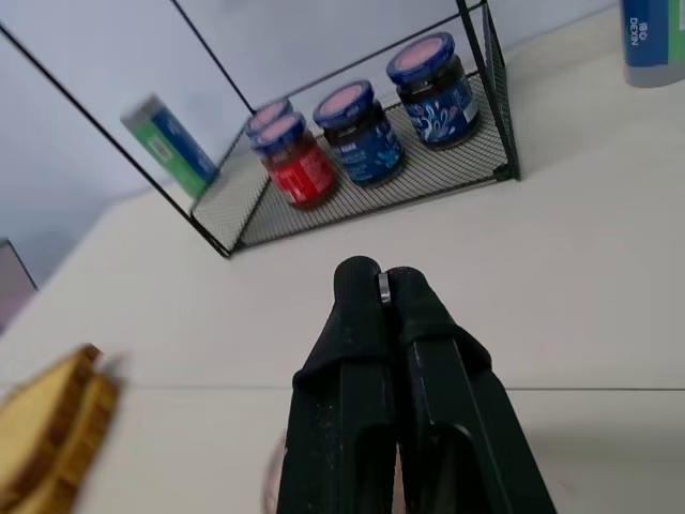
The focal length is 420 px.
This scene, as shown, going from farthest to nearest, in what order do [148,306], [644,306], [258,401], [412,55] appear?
[148,306] > [412,55] > [258,401] > [644,306]

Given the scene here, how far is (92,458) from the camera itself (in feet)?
1.086

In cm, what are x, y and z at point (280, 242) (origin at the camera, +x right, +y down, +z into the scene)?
(-5.6, -1.6, 41.9)

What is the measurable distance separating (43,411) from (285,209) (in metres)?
0.282

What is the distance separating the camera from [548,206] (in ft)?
0.921

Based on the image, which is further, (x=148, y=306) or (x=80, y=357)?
(x=148, y=306)

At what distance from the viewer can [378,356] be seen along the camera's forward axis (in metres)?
0.063

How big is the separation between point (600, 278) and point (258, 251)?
30.1cm

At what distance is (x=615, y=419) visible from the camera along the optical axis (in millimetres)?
181

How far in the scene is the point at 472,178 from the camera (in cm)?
33.6

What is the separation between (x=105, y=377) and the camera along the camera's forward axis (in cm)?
37.9

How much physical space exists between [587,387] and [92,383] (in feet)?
1.260

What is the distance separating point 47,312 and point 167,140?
1.098 feet

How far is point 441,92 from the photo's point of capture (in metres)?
0.343

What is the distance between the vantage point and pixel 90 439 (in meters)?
0.333

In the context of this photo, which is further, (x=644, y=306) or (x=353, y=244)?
(x=353, y=244)

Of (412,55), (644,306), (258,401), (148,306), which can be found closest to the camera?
(644,306)

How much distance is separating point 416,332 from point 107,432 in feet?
1.235

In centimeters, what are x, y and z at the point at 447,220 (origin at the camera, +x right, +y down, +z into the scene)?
(8.3, -2.9, 31.9)

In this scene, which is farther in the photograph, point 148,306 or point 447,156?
point 148,306

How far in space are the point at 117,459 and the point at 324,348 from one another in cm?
33.7

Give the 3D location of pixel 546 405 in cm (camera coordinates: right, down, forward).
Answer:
(9.9, 7.0, 19.9)

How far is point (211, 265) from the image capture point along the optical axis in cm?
45.8
